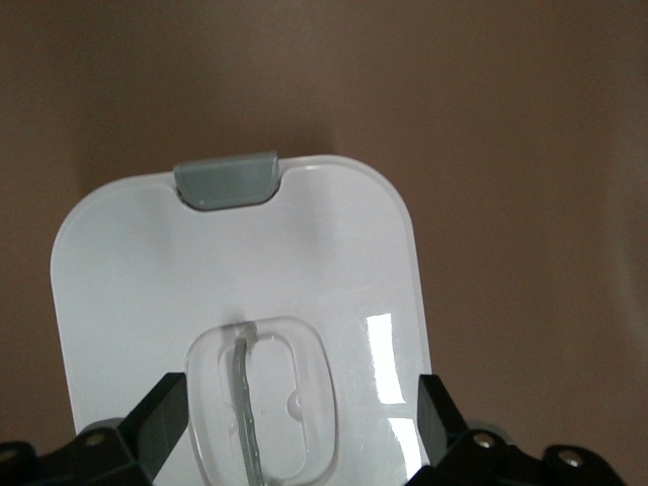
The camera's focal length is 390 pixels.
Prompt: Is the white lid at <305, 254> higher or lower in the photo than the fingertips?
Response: The white lid at <305, 254> is higher in the photo.

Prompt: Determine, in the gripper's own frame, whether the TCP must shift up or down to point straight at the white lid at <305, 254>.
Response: It's up in the gripper's frame.

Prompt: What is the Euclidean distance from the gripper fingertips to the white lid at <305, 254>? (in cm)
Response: Around 10.9 cm to the white lid at <305, 254>.

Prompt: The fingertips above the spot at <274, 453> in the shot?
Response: Yes.

